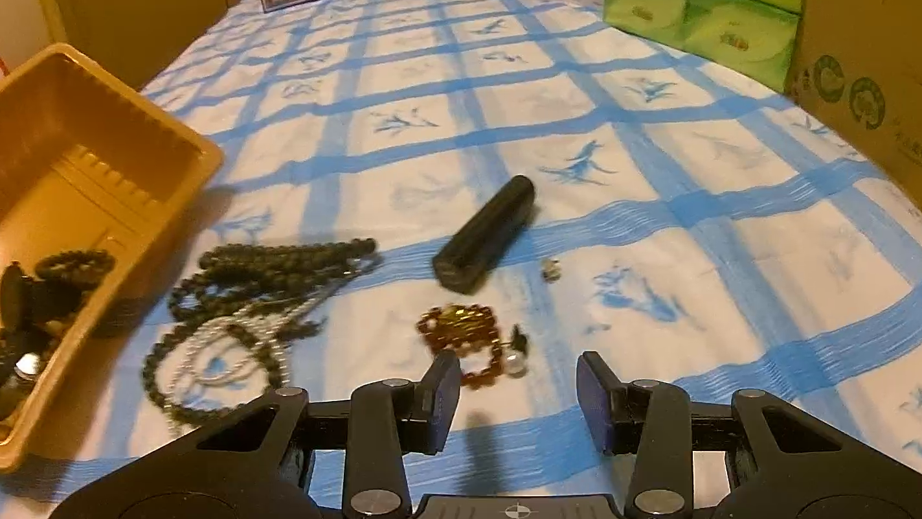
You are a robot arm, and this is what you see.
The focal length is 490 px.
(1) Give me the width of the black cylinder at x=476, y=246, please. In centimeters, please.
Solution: 2.4 centimeters.
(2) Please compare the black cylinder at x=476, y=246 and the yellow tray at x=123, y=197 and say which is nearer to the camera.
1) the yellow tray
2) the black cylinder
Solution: 2
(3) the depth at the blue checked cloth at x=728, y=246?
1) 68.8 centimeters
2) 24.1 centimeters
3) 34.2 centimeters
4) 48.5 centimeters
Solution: 2
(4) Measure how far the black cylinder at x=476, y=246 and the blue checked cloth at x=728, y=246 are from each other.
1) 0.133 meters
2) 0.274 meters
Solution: 1
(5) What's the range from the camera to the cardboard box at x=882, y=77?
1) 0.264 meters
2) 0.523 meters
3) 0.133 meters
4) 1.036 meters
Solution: 1
